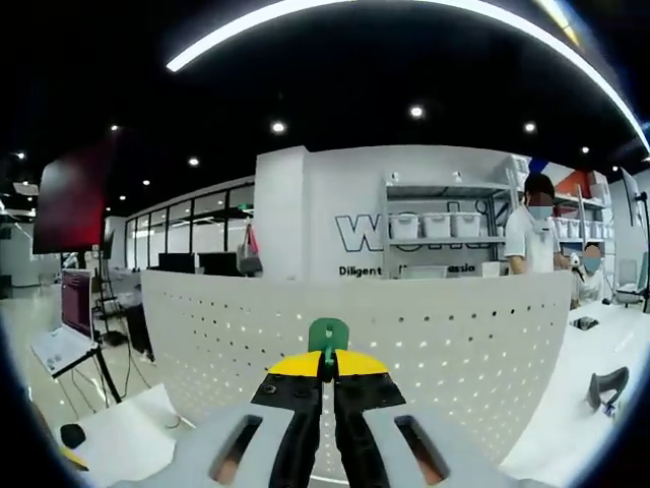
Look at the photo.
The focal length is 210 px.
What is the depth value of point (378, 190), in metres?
2.556 metres
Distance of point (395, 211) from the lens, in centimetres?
252.3 centimetres
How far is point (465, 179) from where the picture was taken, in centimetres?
226.7 centimetres
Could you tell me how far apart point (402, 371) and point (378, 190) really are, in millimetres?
2585 millimetres
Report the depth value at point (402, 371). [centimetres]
18.8 centimetres
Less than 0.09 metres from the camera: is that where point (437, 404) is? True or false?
false
